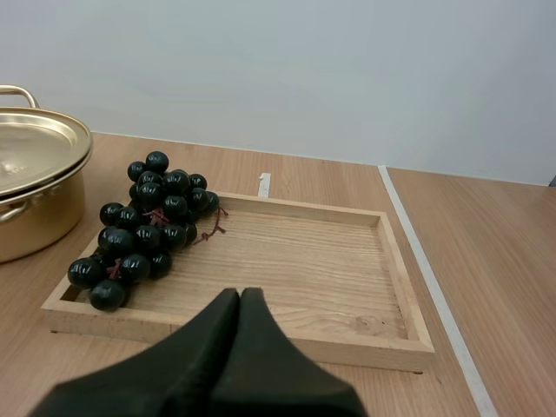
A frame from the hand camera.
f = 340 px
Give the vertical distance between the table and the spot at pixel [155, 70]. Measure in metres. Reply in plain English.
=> It's 0.094 m up.
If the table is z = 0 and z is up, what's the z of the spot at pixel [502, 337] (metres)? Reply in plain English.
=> It's 0.000 m up.
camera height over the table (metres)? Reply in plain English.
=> The camera is at 0.219 m.
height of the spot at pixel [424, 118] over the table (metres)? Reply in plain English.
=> Its height is 0.077 m.
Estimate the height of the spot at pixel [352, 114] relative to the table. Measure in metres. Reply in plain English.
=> Its height is 0.070 m.
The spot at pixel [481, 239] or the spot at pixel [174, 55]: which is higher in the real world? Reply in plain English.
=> It's the spot at pixel [174, 55].
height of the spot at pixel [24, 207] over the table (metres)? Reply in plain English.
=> It's 0.056 m up.
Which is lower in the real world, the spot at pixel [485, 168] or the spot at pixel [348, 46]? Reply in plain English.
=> The spot at pixel [485, 168] is lower.
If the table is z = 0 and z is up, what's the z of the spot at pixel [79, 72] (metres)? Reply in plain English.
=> Its height is 0.080 m.
